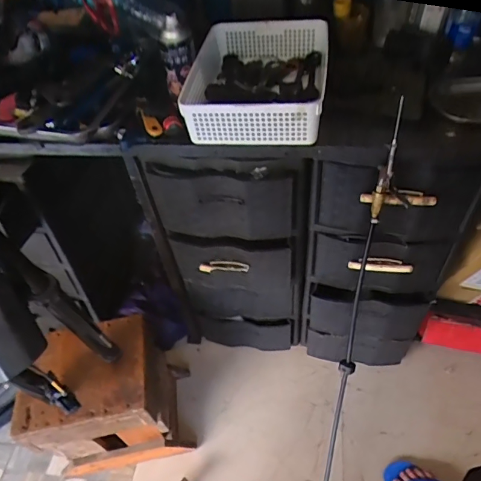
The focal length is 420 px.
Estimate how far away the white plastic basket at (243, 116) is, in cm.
82.0
